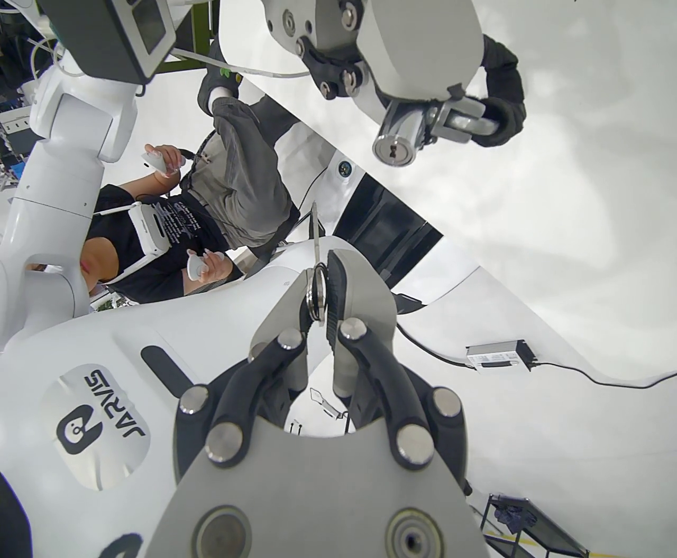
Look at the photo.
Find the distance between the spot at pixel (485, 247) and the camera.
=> I'd say 40.1 cm.
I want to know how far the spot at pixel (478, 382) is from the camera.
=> The camera is 144.0 cm from the spot at pixel (478, 382).
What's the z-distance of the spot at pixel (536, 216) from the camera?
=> 33.4 cm or so.
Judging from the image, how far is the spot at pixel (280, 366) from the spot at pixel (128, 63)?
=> approx 12.5 cm
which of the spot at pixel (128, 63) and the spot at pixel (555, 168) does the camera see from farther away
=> Probably the spot at pixel (555, 168).
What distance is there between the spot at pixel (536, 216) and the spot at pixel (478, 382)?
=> The distance is about 145.8 cm.
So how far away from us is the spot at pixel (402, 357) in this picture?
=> Maybe 176.2 cm.
